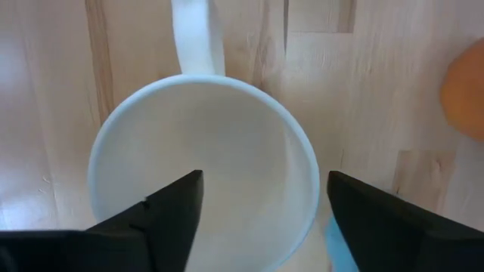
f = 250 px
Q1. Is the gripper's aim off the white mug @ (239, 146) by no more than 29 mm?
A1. yep

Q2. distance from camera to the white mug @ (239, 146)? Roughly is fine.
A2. Around 169 mm.

